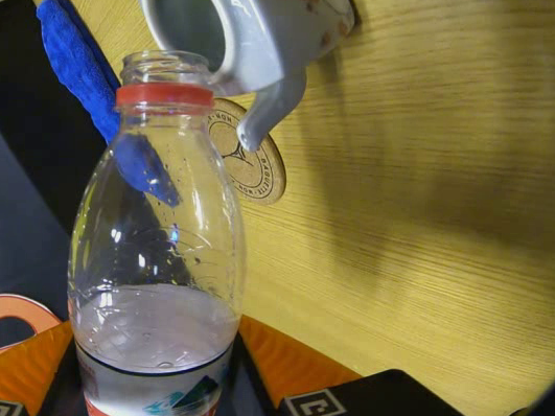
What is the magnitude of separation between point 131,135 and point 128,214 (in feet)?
0.083

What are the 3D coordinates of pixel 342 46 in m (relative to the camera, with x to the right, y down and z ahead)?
(0.040, -0.091, 0.155)

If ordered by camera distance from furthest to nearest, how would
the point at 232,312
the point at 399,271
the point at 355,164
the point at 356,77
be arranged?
the point at 399,271
the point at 355,164
the point at 356,77
the point at 232,312

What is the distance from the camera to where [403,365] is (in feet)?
0.987

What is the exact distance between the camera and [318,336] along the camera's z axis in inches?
16.82

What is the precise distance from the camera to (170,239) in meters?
0.084

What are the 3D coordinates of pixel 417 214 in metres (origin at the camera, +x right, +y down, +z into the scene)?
(0.088, 0.006, 0.196)

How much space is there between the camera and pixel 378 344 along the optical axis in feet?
1.046

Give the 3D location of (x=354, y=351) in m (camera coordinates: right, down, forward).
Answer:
(0.108, 0.193, 0.369)

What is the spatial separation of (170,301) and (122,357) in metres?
0.025

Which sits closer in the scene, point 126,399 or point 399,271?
point 126,399

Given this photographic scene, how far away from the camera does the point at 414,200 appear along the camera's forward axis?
19.1cm

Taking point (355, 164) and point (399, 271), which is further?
point (399, 271)

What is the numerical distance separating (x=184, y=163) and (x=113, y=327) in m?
0.057

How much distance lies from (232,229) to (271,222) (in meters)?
0.239

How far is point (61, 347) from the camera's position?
92mm

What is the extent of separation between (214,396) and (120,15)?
0.361m

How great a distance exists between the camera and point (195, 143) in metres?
0.090

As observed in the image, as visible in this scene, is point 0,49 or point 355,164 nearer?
point 355,164

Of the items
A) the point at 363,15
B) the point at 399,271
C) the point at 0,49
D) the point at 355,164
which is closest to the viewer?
the point at 363,15

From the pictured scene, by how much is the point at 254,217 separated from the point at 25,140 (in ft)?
1.313

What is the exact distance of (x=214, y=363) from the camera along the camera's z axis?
9.6cm

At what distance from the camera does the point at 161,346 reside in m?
0.084
